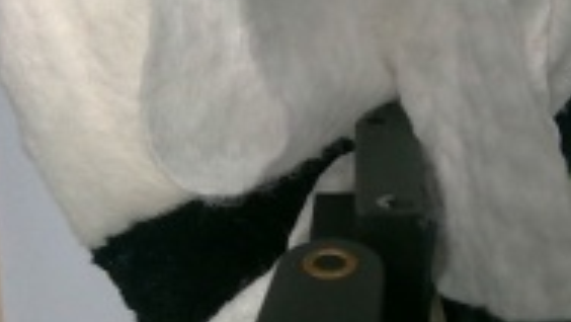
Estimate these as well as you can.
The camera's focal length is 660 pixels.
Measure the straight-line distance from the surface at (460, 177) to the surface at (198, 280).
About 6.1 centimeters.

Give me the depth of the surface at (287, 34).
About 9.0 centimeters.

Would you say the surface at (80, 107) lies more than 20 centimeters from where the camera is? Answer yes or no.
No.

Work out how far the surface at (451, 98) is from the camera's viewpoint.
About 8.2 centimeters.

